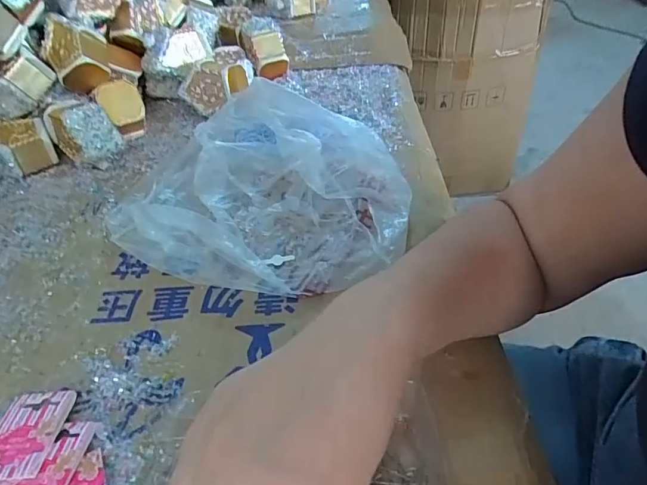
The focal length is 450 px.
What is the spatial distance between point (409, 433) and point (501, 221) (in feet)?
0.527

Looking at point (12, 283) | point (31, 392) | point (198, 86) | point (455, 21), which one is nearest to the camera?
point (31, 392)

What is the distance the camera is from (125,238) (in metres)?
0.428

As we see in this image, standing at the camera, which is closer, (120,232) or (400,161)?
(120,232)

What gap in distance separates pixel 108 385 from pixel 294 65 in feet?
1.737

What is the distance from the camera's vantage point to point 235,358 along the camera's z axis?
337 millimetres

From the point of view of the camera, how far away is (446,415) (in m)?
0.298

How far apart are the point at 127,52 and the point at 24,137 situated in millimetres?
171

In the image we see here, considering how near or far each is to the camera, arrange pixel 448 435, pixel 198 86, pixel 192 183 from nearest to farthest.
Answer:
1. pixel 448 435
2. pixel 192 183
3. pixel 198 86

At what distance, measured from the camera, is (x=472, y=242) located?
0.999 feet

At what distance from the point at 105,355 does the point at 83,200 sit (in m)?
0.217

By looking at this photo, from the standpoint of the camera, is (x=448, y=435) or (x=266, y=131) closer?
(x=448, y=435)

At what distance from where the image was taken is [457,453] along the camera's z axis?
281 millimetres

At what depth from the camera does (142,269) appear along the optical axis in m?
0.406

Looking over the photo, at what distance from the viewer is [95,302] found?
0.384 m

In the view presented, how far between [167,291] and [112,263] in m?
0.074

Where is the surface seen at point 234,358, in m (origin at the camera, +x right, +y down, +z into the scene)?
(-0.067, 0.087, 0.337)

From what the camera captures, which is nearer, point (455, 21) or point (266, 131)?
point (266, 131)

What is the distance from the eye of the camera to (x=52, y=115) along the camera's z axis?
1.648ft

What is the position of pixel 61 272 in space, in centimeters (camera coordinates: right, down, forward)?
(-24.0, 2.8, 41.1)

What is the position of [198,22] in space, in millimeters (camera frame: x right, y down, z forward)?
(-185, -325, 661)

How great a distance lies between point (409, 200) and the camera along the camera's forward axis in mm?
437

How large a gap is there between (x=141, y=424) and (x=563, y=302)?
31.8 centimetres
